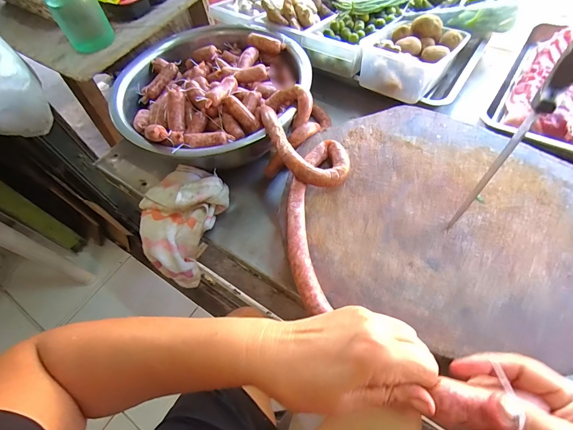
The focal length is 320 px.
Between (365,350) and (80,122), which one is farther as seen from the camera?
(80,122)

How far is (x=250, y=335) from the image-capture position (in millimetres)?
244

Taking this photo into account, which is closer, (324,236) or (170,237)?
(324,236)

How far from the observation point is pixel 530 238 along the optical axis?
41.7 cm

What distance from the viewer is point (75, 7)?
1.967 ft

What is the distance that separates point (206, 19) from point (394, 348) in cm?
93.5

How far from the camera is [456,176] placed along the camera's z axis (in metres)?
0.476

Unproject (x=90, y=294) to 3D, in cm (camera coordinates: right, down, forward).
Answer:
(-75.9, 30.8, 122.5)

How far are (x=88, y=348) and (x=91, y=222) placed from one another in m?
1.157

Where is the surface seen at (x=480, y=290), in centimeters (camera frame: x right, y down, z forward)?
(23.8, 9.2, 38.8)

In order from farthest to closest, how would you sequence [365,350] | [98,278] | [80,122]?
[80,122] → [98,278] → [365,350]

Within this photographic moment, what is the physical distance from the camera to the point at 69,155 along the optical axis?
3.221ft

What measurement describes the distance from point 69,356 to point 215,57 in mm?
577

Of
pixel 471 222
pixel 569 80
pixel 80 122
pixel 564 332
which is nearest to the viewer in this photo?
pixel 569 80

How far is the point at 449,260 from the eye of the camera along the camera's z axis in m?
0.409

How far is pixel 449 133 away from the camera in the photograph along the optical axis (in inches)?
20.46

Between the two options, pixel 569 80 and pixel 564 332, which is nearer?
pixel 569 80

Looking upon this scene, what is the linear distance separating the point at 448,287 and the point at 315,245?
0.175 metres

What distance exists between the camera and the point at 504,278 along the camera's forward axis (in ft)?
1.284

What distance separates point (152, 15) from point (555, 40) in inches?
34.26

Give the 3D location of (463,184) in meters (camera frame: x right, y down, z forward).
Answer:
(0.261, -0.044, 0.466)

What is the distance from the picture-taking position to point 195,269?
574mm

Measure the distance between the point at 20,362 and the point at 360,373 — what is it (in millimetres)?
274
